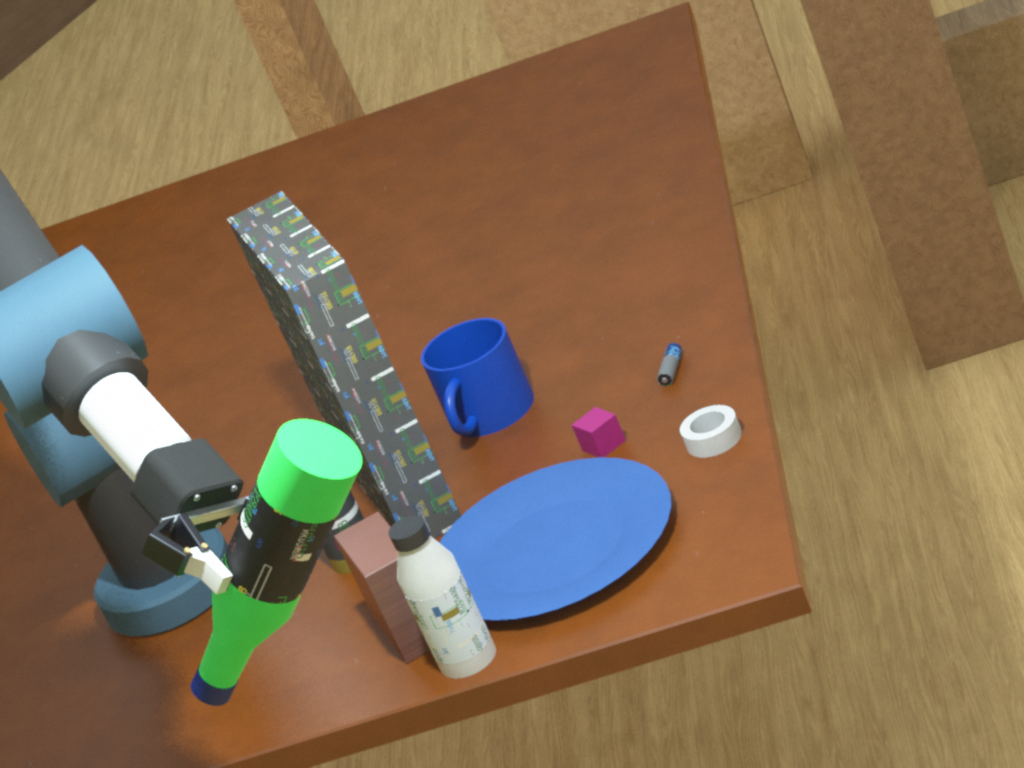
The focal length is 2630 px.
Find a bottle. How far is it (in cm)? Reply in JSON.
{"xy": [440, 600], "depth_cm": 206.6}
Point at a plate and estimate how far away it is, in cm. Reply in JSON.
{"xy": [557, 534], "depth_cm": 222.1}
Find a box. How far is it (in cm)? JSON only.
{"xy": [344, 361], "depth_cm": 219.9}
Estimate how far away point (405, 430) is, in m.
2.24
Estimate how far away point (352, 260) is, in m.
2.82
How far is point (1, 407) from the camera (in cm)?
283.4
